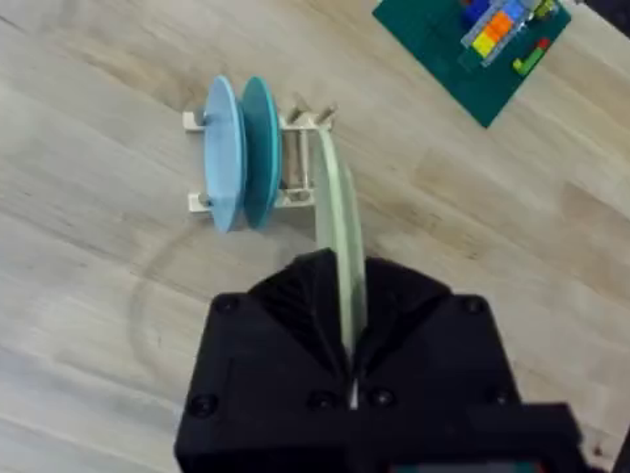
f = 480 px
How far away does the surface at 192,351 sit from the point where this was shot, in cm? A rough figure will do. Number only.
43
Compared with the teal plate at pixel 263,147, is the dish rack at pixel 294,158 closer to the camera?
No.
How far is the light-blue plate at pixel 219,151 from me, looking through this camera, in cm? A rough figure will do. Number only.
36
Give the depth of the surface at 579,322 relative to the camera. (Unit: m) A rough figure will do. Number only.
0.51
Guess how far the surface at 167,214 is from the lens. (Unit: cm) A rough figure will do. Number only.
42
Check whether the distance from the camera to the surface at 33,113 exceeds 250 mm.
Yes.
